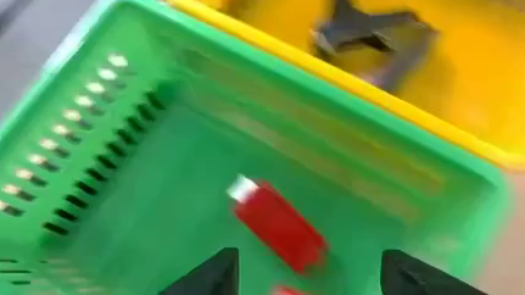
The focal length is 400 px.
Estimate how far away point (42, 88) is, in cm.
13.5
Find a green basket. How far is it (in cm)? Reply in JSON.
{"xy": [67, 177], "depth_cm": 16.1}
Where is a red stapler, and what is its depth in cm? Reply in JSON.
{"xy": [277, 224], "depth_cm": 14.9}
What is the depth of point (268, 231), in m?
0.149
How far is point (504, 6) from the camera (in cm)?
18.7
